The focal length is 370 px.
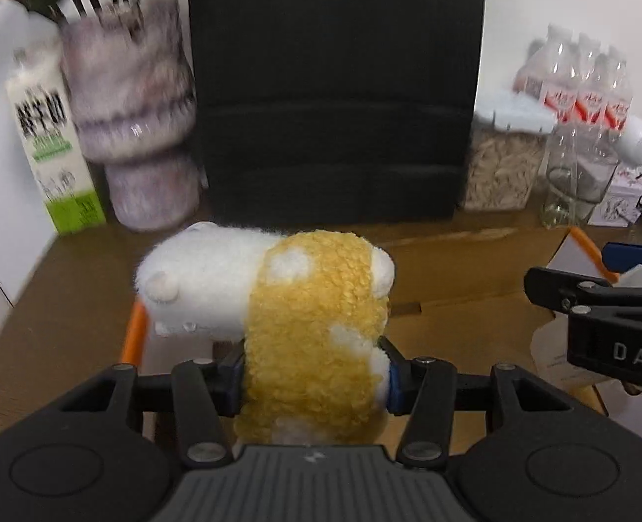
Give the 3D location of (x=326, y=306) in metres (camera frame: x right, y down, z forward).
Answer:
(0.002, 0.016, 0.126)

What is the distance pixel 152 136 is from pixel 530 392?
341mm

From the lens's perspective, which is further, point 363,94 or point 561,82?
point 561,82

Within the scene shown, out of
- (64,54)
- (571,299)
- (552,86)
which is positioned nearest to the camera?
(571,299)

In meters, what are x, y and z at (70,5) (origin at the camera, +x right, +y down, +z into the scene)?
(-0.224, -0.228, 0.211)

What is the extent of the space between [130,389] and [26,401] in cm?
25.4

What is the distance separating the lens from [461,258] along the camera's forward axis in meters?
0.265

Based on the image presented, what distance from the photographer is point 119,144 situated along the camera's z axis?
29.4 cm

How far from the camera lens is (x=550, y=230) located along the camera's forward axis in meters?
0.262

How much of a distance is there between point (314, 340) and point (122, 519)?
3.31 inches

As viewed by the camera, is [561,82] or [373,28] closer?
[373,28]

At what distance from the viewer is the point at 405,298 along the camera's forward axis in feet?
0.942

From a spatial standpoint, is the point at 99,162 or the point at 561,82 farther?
the point at 561,82

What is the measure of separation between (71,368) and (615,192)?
2.025 ft

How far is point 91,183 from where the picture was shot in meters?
0.359

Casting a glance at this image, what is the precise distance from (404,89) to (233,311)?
0.847 feet

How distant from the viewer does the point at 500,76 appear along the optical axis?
1.286ft

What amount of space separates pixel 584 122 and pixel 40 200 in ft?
2.655

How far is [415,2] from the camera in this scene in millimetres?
245

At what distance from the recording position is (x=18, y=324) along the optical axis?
0.899ft

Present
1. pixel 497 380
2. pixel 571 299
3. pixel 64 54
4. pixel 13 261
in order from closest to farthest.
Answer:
pixel 497 380
pixel 571 299
pixel 64 54
pixel 13 261

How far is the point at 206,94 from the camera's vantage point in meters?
0.290

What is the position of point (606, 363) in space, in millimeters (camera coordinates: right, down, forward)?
(96, 35, 93)
